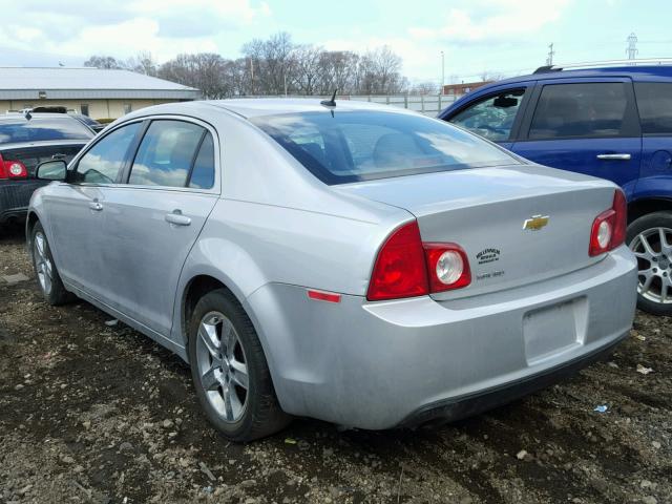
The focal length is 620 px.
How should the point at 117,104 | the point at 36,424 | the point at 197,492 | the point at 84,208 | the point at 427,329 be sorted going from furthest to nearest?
the point at 117,104
the point at 84,208
the point at 36,424
the point at 197,492
the point at 427,329

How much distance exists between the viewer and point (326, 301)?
7.58ft

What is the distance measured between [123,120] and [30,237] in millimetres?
2103

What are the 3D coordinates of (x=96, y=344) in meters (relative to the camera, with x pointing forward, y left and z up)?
(4.41, 1.70, -0.66)

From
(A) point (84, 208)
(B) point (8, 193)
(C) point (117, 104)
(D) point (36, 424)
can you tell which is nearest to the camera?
(D) point (36, 424)

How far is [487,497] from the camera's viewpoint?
252 centimetres

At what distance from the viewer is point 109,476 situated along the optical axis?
279 centimetres

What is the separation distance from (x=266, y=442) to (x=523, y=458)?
3.91ft

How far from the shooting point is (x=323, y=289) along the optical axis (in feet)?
7.61

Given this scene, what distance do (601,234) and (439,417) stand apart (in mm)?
1182

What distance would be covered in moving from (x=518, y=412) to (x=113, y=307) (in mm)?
2532

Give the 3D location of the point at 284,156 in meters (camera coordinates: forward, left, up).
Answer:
(2.75, 0.23, 0.42)

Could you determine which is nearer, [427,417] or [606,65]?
[427,417]

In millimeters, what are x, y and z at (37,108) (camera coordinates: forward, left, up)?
(17875, 8601, 4127)

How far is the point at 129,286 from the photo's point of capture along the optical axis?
369 cm

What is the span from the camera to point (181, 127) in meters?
3.45

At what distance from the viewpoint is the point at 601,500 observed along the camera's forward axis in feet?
8.12

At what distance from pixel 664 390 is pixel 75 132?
325 inches

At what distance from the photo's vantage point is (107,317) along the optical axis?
5.02 metres

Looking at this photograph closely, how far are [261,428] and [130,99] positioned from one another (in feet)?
184

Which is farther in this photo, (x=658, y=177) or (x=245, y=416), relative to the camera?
(x=658, y=177)

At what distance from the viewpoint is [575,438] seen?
2.94m

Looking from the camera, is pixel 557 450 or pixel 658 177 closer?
pixel 557 450
